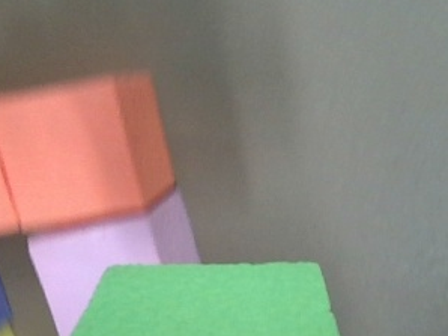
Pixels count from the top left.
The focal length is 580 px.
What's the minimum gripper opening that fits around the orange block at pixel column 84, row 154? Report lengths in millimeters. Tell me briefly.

Somewhere near 79 millimetres.

